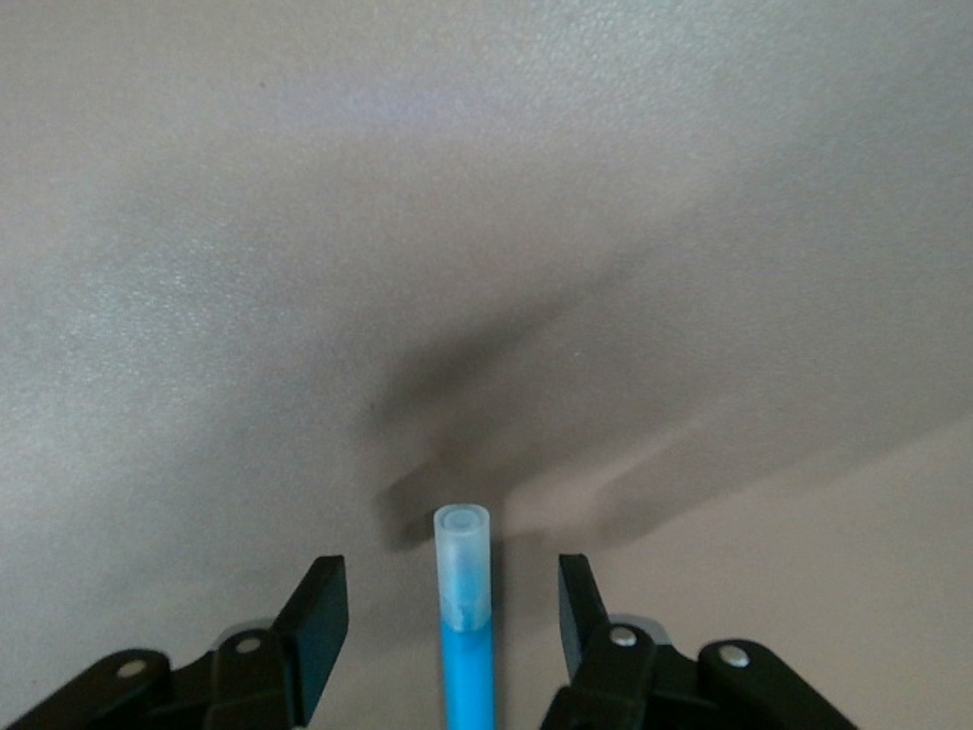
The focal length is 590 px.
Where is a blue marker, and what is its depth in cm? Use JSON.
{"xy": [465, 653], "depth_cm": 17.4}
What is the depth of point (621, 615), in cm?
18.3
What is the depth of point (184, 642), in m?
0.19
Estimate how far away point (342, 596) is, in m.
0.15
